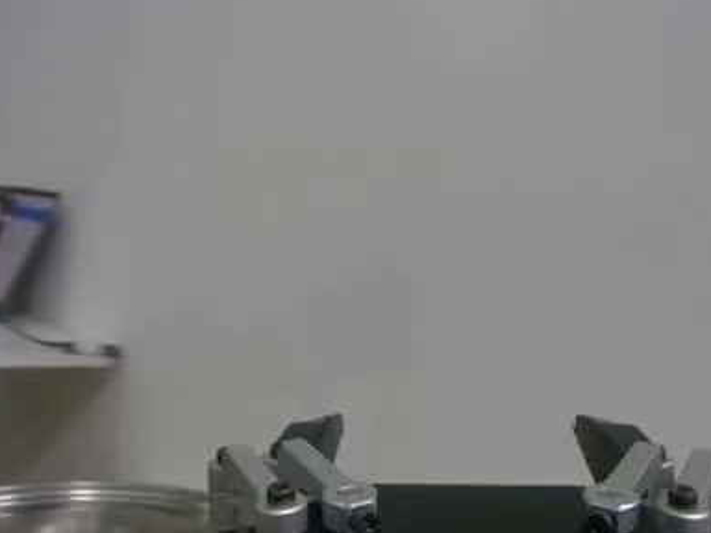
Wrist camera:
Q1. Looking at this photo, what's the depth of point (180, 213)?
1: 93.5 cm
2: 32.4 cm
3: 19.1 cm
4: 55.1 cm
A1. 1: 93.5 cm

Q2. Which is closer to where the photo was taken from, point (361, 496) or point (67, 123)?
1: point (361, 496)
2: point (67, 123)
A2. 1: point (361, 496)

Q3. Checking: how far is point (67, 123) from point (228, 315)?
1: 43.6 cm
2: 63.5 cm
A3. 2: 63.5 cm

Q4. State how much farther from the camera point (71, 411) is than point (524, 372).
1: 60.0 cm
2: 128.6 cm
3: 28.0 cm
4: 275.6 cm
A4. 1: 60.0 cm

